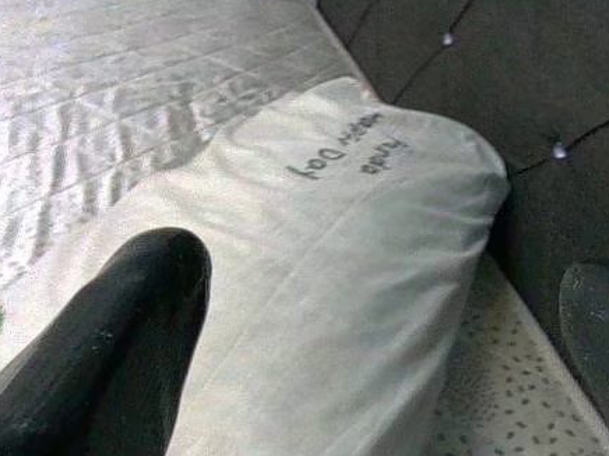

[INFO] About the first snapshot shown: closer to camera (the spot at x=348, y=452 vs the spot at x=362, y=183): The spot at x=348, y=452.
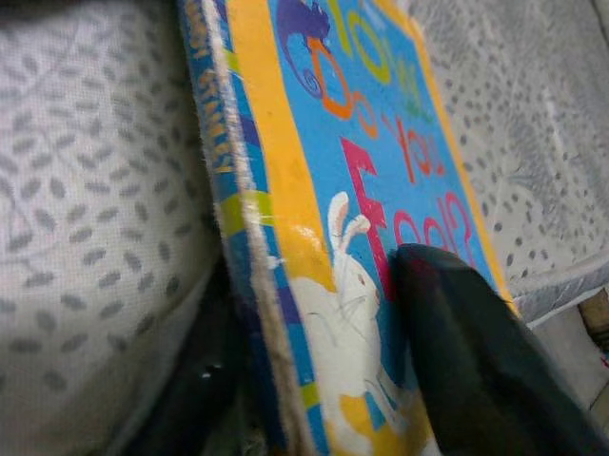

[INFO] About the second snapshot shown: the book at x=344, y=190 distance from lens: 4 inches.
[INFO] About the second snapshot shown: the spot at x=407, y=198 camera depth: 5 inches.
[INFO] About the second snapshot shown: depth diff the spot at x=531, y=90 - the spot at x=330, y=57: 6 inches.
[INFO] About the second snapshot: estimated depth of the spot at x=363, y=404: 3 inches.
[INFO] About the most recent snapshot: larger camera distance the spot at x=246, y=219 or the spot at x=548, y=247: The spot at x=548, y=247.
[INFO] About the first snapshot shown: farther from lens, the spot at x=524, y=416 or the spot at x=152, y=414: The spot at x=524, y=416.
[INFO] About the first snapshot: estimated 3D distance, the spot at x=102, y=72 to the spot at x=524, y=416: 32 inches.
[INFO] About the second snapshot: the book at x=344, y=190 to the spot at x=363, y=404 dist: 2 inches.
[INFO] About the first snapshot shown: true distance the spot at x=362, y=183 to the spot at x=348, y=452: 9 inches.
